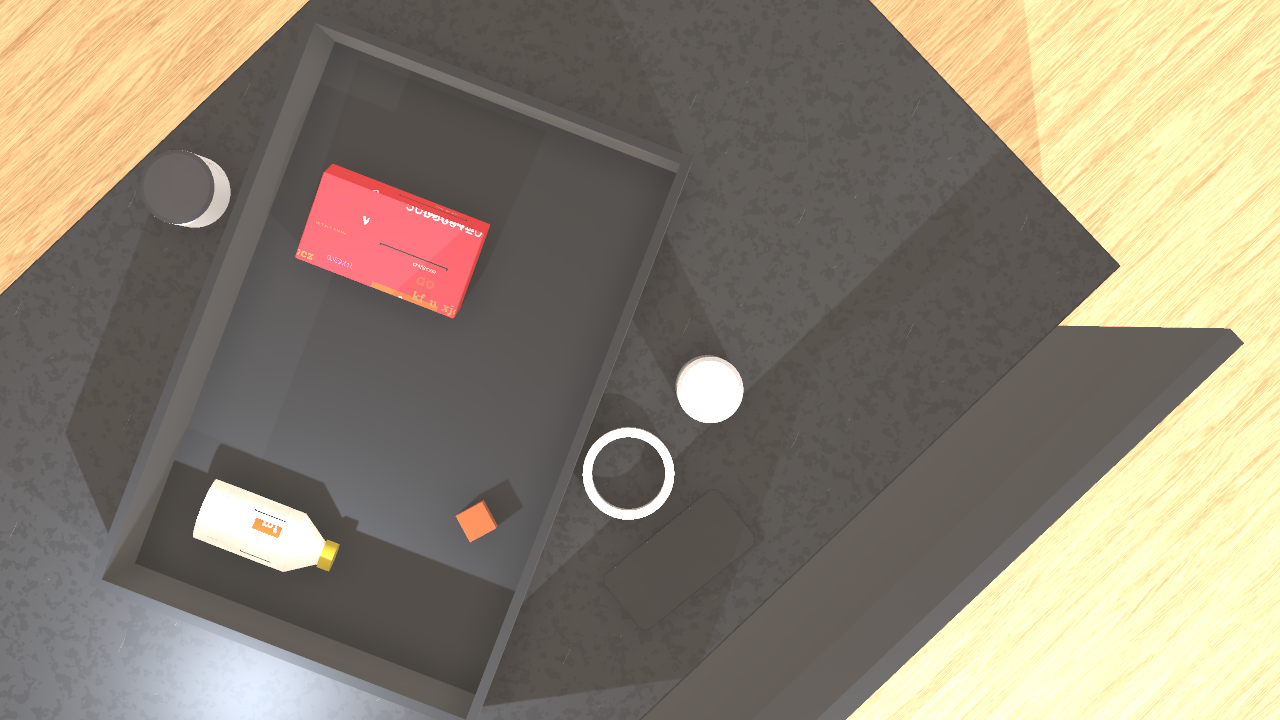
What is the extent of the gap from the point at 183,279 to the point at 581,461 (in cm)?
45.4

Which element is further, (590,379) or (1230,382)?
(1230,382)

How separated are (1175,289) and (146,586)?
1663 mm

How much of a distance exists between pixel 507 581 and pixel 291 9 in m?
1.235

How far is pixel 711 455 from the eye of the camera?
2.708 m

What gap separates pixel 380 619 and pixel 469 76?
582mm

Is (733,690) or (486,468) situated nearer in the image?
(486,468)

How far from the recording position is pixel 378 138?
2.700 meters

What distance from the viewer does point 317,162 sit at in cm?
270.0

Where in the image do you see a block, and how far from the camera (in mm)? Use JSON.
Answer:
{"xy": [476, 521], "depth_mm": 2675}

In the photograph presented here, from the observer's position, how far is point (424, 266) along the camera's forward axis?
265.2 cm

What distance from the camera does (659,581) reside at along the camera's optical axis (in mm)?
2702

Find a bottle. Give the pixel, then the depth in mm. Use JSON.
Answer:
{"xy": [261, 530], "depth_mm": 2642}

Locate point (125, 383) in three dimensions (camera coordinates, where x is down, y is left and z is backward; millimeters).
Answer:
(24, 534, -2707)

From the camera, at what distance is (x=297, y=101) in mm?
2608

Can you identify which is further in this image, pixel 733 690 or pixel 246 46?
pixel 246 46

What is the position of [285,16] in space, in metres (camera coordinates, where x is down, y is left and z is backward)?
(-0.481, 0.496, -3.648)

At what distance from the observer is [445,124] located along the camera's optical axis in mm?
2700

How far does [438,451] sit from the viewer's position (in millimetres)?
2705
